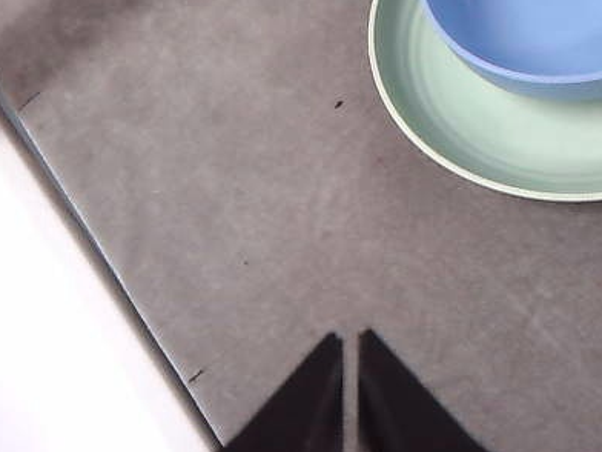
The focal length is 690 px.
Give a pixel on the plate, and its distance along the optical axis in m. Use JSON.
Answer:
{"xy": [535, 137], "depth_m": 0.322}

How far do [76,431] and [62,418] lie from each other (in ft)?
0.037

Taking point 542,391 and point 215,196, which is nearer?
point 542,391

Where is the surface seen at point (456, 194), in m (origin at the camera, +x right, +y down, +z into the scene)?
(0.076, -0.015, 0.332)

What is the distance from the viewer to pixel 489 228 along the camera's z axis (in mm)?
321

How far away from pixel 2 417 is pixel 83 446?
0.054 m

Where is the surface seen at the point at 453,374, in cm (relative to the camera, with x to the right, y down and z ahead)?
(6.7, 6.5, 30.5)

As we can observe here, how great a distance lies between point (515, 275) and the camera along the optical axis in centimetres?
30.9

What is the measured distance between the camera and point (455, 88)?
0.347 metres

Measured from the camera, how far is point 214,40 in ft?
1.367

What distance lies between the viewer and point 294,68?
0.390 meters

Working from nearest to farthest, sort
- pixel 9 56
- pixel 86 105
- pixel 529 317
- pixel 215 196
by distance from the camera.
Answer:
1. pixel 529 317
2. pixel 215 196
3. pixel 86 105
4. pixel 9 56

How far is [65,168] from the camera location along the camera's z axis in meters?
0.423

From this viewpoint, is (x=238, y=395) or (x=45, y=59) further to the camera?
(x=45, y=59)

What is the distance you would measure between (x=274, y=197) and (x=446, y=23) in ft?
0.410

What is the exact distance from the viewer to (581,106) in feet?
1.045

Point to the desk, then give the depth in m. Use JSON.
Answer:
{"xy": [226, 128], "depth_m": 0.392}

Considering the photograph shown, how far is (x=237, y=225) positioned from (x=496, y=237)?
13.5 cm

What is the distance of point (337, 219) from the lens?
0.350 m
